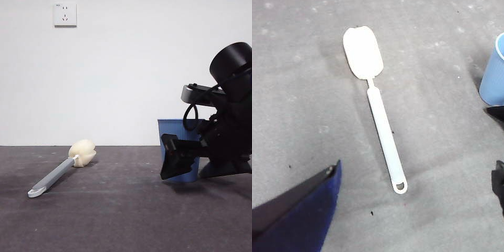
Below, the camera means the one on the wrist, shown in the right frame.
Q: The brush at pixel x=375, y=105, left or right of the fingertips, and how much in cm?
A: left: 6.4 cm
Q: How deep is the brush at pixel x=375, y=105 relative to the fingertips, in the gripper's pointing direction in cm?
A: 28.1 cm
